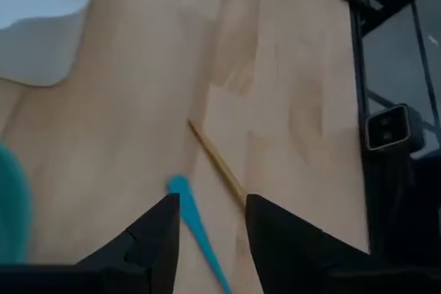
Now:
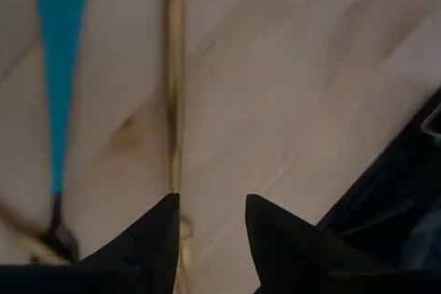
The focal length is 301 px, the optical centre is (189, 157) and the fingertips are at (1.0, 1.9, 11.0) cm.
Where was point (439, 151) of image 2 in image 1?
[389, 154]
